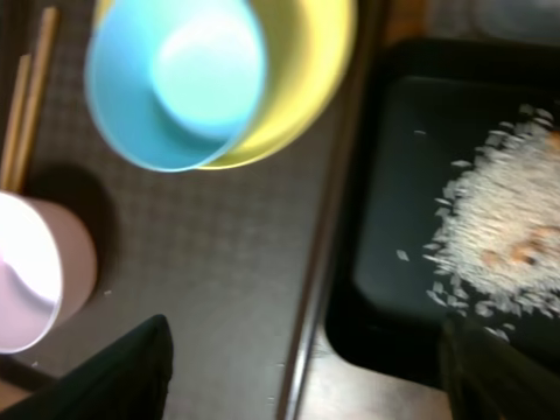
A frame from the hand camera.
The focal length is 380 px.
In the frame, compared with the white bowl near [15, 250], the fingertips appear lower.
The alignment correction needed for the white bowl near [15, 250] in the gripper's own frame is 24.5 cm to the left and 9.6 cm down.
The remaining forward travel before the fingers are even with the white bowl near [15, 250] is 20.6 cm.
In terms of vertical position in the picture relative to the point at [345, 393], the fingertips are further up.
